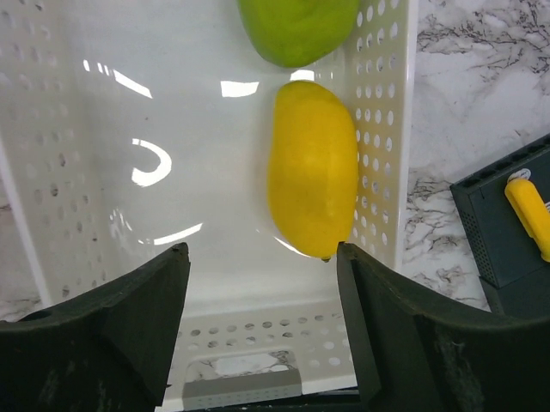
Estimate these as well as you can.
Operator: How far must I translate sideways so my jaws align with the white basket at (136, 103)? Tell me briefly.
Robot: 9.3 centimetres to the left or so.
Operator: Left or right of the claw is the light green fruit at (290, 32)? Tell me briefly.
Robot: Right, I think.
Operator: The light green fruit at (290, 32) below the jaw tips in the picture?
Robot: No.
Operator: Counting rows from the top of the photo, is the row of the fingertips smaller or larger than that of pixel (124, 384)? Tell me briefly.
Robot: The row number is smaller for the fingertips.
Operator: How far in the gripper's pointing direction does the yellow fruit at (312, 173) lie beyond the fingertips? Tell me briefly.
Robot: 7.0 centimetres.
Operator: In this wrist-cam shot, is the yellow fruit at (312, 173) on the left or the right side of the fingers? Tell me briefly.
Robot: The yellow fruit at (312, 173)? right.
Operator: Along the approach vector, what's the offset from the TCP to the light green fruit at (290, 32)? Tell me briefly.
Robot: 10.7 centimetres in the pointing direction.
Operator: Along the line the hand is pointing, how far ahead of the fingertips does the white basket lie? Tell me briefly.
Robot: Still 12.8 centimetres.
